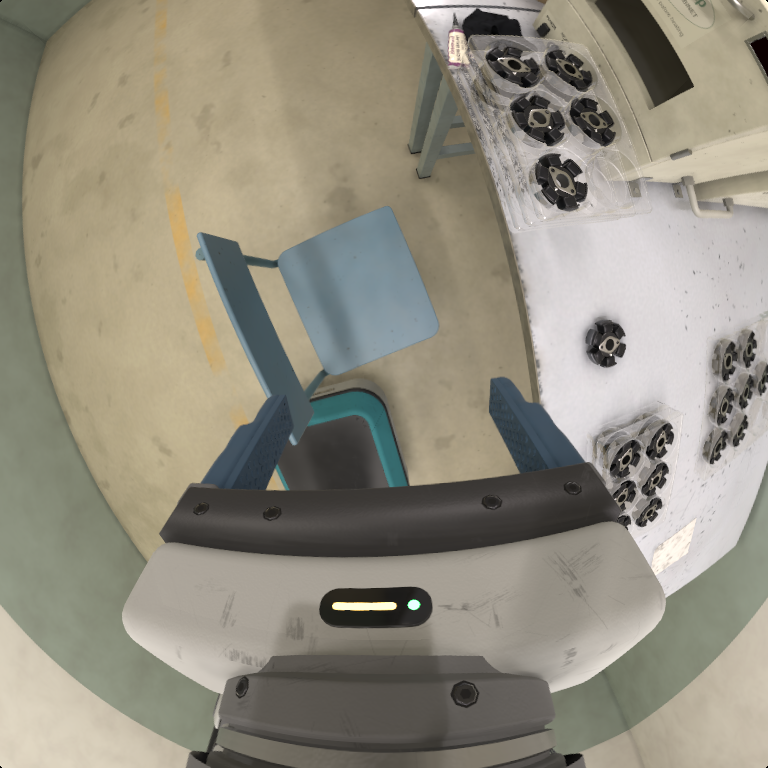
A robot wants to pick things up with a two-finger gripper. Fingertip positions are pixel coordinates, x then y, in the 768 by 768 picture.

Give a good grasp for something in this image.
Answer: [[595, 371], [609, 313]]

